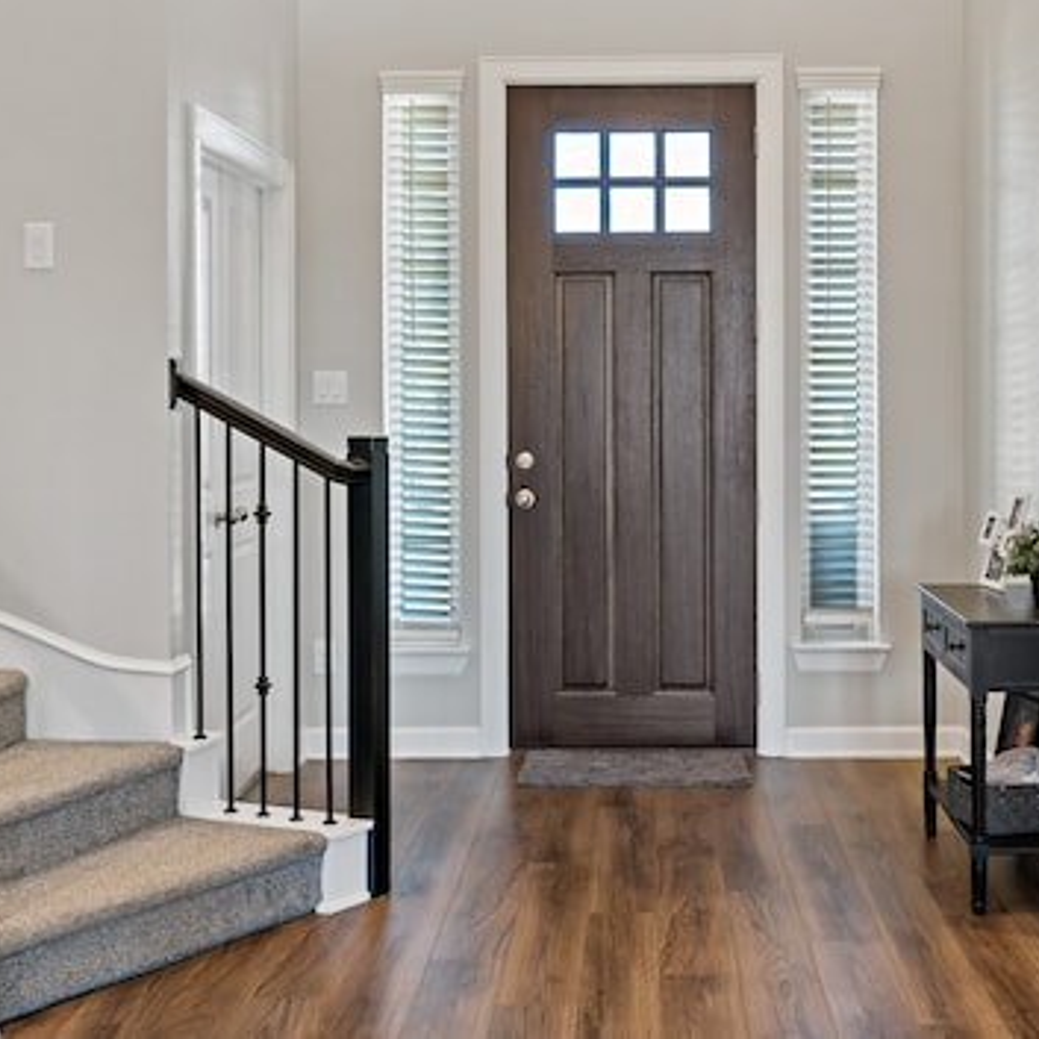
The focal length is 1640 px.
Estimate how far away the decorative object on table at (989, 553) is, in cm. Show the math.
Edge pixels: (992, 512), (988, 584)
Physical size: about 20.1 cm
Apparent size = sqrt((992 - 988)^2 + (584 - 512)^2) = 72 px
Distance = focal length * physical size / apparent size = 1640 * 20.1 / 72 = 457.8 cm
